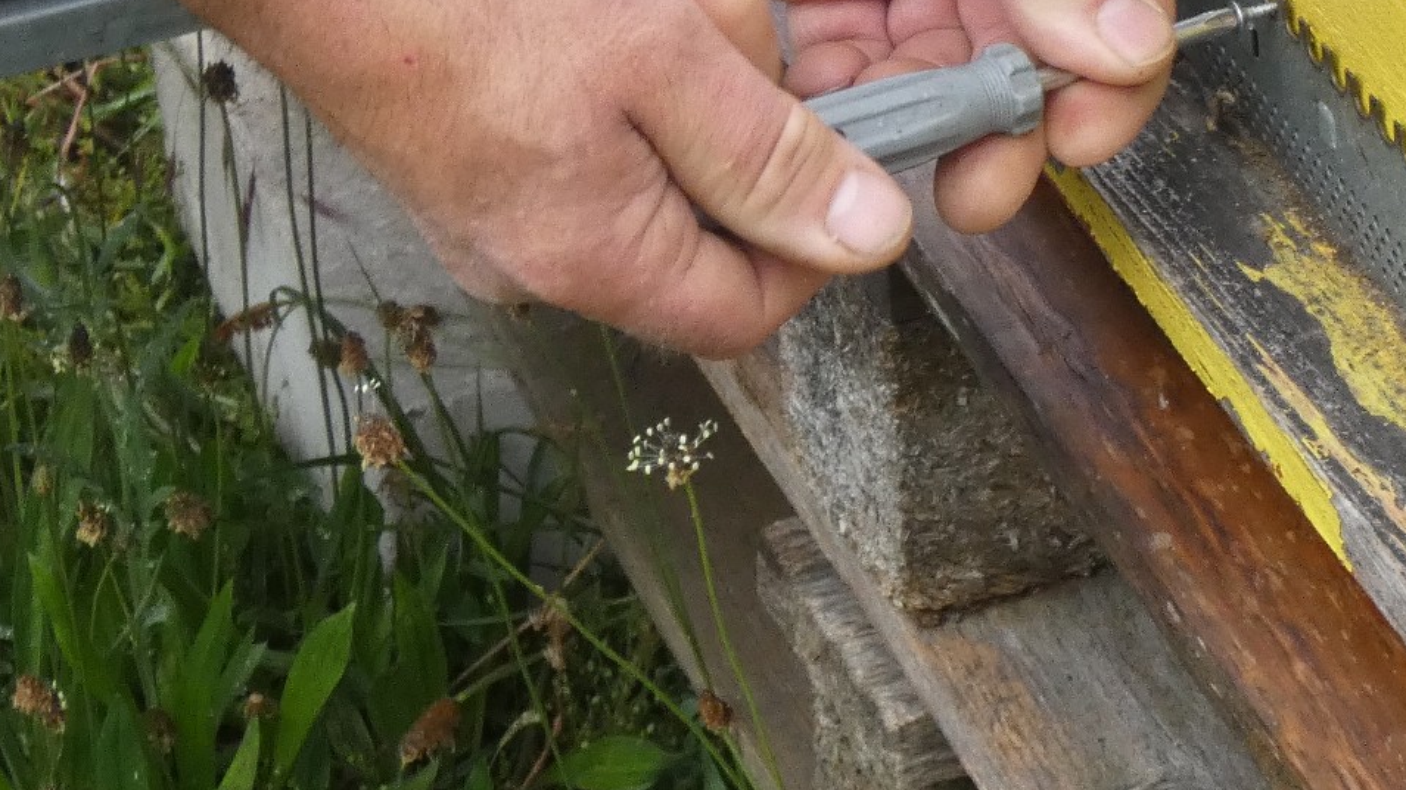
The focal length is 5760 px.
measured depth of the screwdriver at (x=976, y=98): 55.4 in.
